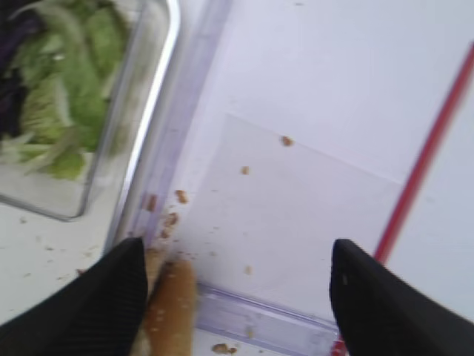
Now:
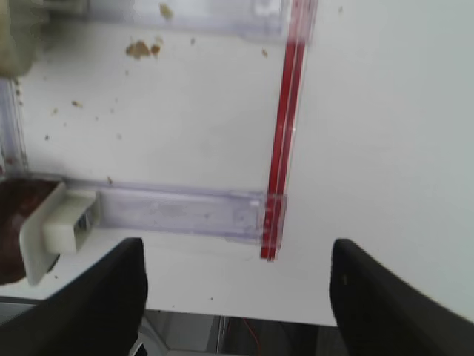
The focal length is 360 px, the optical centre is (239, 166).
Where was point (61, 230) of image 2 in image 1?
out of view
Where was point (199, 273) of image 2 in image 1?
out of view
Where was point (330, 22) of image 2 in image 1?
out of view
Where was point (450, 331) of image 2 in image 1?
on the gripper
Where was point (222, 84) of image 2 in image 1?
out of view
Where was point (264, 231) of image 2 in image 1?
out of view
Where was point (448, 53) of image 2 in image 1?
out of view
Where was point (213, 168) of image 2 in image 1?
out of view
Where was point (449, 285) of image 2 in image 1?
out of view
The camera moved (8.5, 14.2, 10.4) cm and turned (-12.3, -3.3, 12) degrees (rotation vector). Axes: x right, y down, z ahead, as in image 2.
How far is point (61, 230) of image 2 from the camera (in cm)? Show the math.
Match in image 1: out of view, so can't triangulate
Depth: about 19.4 cm
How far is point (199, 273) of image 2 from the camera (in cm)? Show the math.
Match in image 1: out of view, so can't triangulate
Depth: about 25.7 cm
